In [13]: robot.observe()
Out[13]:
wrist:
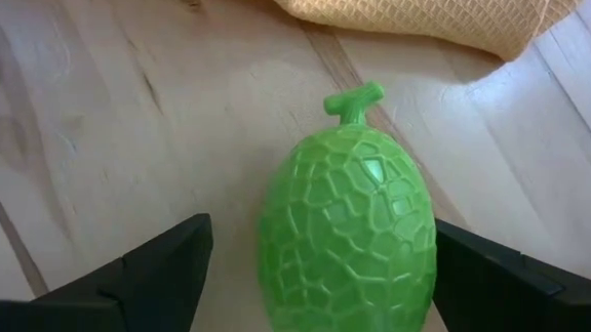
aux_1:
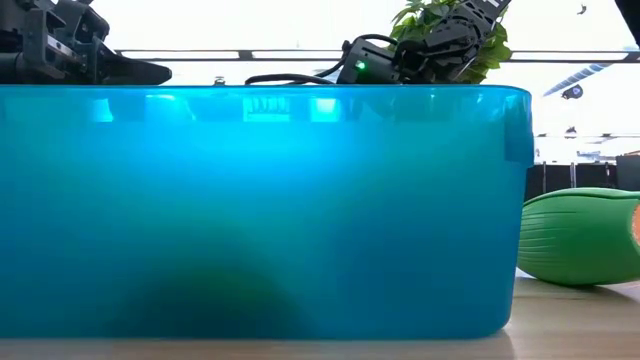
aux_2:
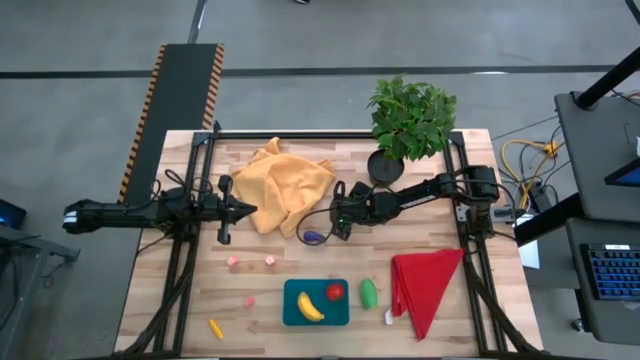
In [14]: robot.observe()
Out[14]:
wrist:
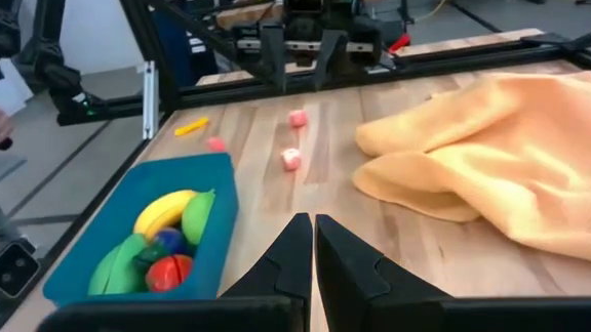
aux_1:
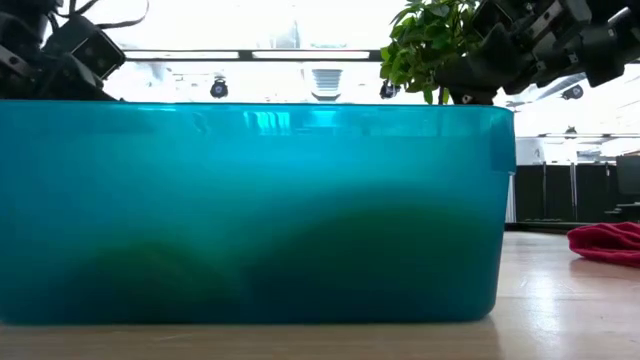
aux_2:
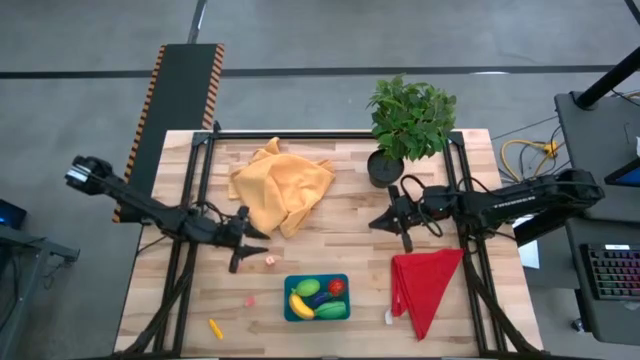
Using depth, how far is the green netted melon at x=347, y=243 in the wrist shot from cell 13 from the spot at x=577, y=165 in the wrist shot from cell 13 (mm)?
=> 154
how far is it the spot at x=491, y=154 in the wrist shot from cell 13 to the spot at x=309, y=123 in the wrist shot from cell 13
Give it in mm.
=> 87
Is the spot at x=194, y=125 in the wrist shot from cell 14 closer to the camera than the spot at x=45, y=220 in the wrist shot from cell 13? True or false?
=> false
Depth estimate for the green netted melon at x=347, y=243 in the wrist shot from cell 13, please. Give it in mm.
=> 74
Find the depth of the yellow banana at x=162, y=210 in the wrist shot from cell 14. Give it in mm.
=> 363
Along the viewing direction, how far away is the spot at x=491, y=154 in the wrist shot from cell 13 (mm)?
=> 152
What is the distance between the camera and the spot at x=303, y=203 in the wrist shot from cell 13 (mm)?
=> 78
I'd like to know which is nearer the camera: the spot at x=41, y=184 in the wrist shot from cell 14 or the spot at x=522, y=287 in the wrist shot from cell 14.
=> spot at x=522, y=287 in the wrist shot from cell 14
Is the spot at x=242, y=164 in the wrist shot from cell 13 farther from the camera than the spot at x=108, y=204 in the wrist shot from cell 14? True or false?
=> false
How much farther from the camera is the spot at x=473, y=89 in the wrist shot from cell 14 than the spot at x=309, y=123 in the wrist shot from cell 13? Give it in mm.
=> 278
